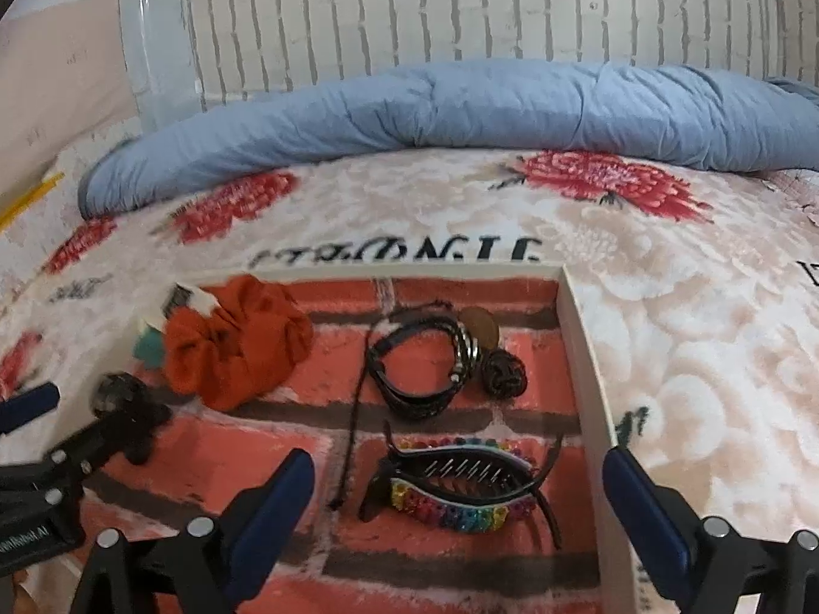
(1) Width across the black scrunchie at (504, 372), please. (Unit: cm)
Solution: about 2.4 centimeters
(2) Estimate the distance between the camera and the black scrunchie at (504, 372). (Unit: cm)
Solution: about 19.3 centimeters
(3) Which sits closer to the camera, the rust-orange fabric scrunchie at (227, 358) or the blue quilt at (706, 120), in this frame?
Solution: the rust-orange fabric scrunchie
